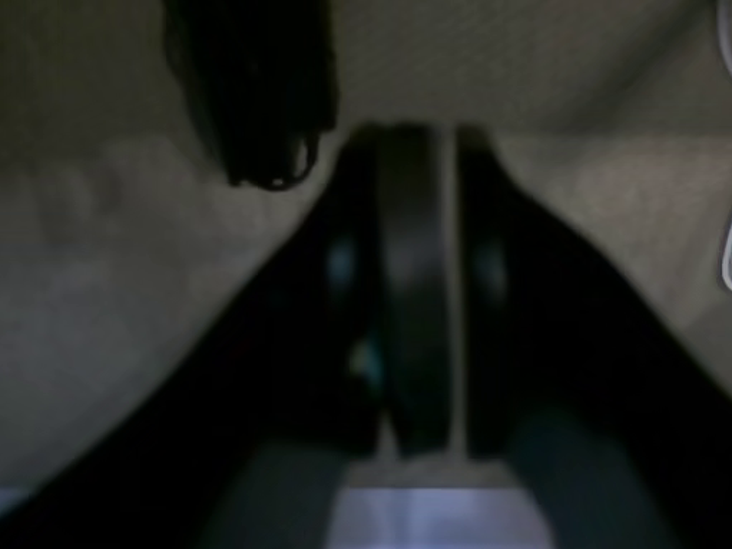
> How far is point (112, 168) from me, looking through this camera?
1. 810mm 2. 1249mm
1. 810mm
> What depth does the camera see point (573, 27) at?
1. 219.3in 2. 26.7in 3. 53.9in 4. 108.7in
2. 26.7in
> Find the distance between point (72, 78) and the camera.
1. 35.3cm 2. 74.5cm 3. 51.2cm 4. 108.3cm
2. 74.5cm
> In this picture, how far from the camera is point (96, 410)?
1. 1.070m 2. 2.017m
1. 1.070m
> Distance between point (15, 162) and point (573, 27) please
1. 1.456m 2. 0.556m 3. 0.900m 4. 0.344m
2. 0.556m
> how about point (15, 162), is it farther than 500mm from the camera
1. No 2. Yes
2. Yes
